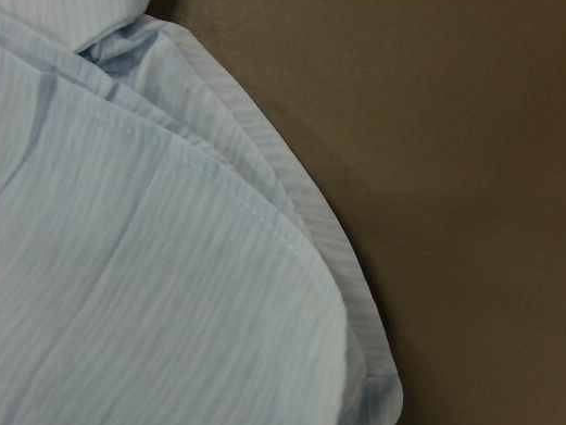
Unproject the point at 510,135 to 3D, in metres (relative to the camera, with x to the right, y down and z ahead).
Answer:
(0.078, -0.027, 0.175)

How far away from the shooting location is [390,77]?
182 mm

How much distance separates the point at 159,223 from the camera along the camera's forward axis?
192 mm

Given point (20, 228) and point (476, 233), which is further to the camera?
point (20, 228)

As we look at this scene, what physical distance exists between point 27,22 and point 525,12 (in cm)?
19.0

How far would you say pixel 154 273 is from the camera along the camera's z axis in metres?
0.192

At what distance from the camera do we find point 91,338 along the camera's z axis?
195mm

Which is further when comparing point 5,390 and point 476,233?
point 5,390

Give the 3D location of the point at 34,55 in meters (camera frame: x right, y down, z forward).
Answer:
(-0.101, -0.064, 0.201)

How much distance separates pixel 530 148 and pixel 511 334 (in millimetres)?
64

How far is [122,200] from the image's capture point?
19.4cm

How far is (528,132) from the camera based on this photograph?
0.174m

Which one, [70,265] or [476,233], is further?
[70,265]

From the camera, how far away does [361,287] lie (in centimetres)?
18.0

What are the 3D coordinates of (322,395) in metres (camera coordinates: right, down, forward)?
(0.013, 0.060, 0.166)

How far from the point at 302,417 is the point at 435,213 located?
3.30 inches

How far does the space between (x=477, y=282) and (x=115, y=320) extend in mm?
135

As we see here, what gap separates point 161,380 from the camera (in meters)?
0.190

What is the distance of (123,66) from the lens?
0.194 meters

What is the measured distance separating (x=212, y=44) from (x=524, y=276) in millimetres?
141
